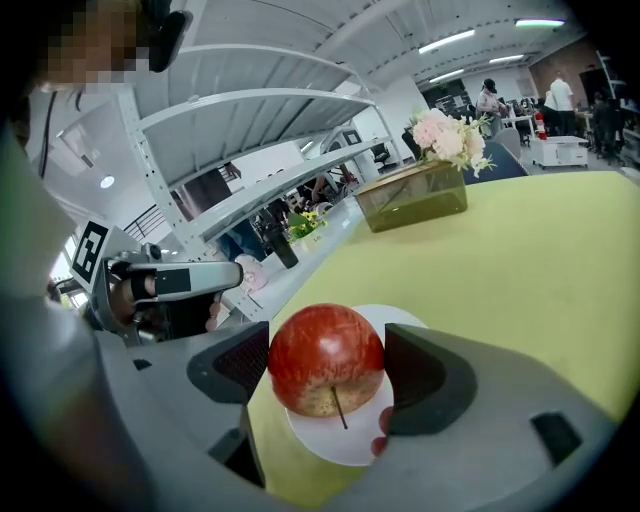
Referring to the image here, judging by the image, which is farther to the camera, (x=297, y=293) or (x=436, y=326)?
(x=297, y=293)

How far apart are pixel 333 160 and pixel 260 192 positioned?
1.501ft

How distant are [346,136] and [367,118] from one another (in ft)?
15.157

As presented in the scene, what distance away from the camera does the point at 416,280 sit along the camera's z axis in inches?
6.87

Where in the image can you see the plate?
(340,448)

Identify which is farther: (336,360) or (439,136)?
(439,136)

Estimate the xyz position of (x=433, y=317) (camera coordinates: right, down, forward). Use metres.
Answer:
(0.109, 0.066, 0.126)

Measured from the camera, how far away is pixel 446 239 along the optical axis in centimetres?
19.8

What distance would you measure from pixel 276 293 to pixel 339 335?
522 millimetres

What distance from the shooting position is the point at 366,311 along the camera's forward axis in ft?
0.554

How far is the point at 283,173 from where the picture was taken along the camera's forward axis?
54.6cm

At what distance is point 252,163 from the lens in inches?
134.58

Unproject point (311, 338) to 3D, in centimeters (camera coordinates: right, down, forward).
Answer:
(-0.6, 4.3, 6.8)

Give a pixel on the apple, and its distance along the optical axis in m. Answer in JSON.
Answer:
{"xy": [326, 360], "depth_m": 0.062}

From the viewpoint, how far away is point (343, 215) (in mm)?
1046

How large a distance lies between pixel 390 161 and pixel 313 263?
5501mm

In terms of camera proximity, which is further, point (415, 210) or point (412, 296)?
point (415, 210)

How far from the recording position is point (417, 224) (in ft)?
0.894

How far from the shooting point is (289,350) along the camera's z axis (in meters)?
0.067
